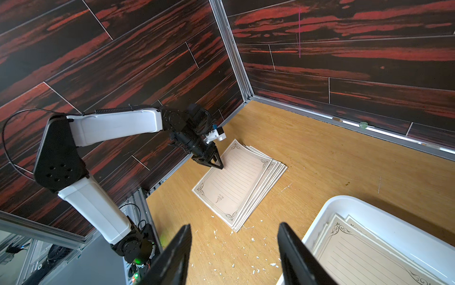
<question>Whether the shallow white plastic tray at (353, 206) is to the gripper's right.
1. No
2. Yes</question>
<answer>2. Yes</answer>
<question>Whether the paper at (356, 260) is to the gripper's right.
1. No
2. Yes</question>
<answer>2. Yes</answer>
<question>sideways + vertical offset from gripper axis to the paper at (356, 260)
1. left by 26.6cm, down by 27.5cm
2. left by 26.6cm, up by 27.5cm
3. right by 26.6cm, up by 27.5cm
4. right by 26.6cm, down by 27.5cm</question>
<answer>4. right by 26.6cm, down by 27.5cm</answer>
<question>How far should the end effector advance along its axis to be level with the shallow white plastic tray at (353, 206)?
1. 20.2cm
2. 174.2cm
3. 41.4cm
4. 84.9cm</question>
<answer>1. 20.2cm</answer>
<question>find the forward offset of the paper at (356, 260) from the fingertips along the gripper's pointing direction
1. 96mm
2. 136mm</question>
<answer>2. 136mm</answer>
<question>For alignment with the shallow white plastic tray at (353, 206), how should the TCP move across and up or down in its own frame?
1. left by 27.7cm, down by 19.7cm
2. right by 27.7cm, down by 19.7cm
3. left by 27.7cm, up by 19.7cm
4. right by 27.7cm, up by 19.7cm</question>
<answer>2. right by 27.7cm, down by 19.7cm</answer>
